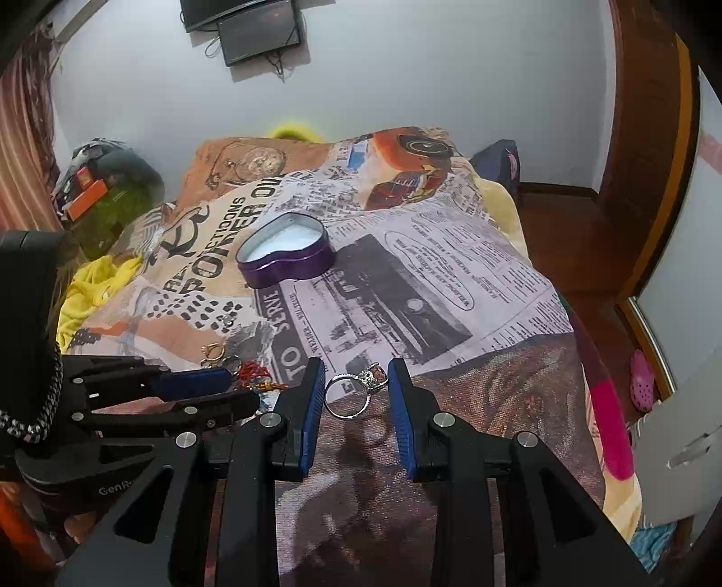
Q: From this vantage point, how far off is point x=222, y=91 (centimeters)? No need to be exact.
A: 105 cm
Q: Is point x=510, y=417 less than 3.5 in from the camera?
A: No
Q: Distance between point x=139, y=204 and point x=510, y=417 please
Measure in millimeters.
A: 1997 mm
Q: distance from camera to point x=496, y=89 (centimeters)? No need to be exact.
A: 102 cm
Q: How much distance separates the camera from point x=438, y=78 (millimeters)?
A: 1032 mm
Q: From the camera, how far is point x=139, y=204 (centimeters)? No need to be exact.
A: 132 cm
